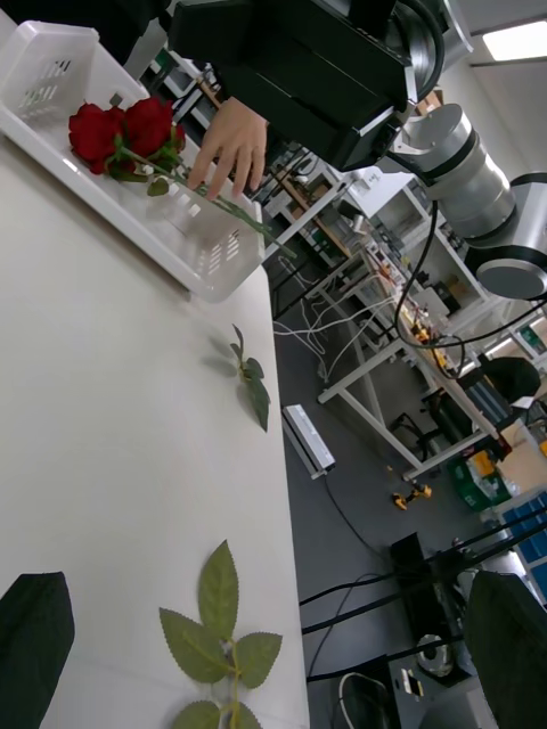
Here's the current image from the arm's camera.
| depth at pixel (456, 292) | 494.9 centimeters |
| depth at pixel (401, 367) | 511.8 centimeters |
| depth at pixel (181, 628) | 31.5 centimeters |
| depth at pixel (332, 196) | 240.8 centimeters |
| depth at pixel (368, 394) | 327.9 centimeters |
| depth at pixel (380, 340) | 466.0 centimeters |
